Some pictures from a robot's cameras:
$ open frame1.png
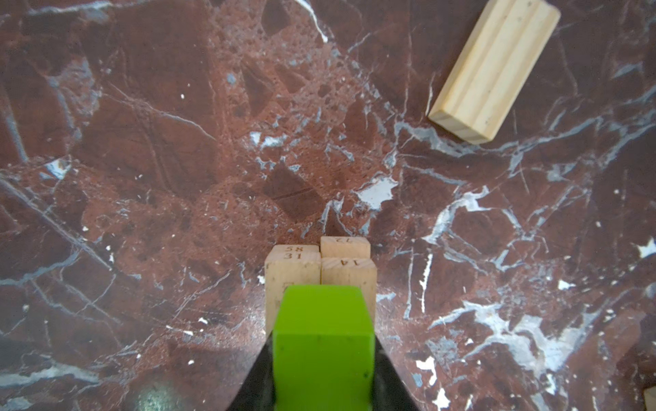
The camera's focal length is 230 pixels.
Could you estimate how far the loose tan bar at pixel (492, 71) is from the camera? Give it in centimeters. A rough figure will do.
Approximately 11 cm.
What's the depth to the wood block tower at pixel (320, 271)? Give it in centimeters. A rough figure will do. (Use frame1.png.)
Approximately 10 cm.
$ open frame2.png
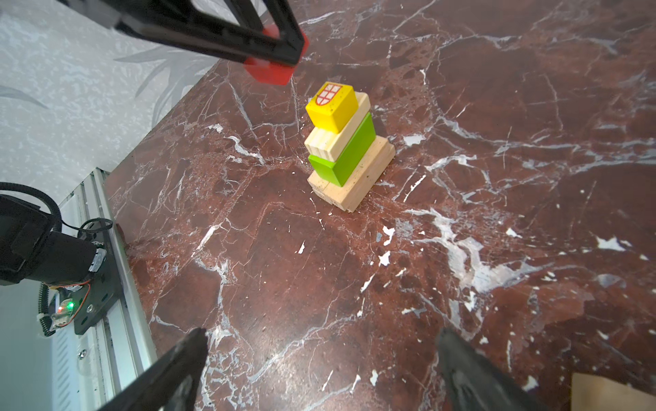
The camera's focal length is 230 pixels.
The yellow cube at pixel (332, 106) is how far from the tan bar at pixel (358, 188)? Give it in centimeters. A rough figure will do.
Approximately 8 cm.
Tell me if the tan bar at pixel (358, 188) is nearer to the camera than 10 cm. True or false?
False.
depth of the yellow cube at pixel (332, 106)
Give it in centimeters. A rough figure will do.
Approximately 17 cm.
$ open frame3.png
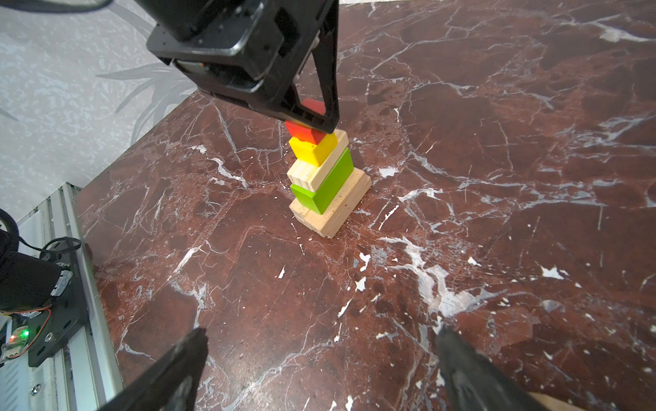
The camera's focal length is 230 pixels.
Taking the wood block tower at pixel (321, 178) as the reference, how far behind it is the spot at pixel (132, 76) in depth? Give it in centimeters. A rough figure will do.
Approximately 35 cm.
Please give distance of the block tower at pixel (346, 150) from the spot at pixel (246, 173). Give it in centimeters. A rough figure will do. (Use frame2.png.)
Approximately 18 cm.
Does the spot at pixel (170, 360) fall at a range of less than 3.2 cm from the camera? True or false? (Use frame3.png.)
False.
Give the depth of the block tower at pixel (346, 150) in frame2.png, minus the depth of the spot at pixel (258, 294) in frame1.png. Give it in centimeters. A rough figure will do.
6 cm.
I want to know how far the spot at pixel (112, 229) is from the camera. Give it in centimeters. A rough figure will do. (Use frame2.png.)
Approximately 40 cm.
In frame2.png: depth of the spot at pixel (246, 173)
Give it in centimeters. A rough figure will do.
Approximately 33 cm.
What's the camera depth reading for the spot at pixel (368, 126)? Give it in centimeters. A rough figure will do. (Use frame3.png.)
Approximately 31 cm.
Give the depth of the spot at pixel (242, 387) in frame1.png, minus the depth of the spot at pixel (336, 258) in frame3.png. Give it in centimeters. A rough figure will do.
-17 cm.
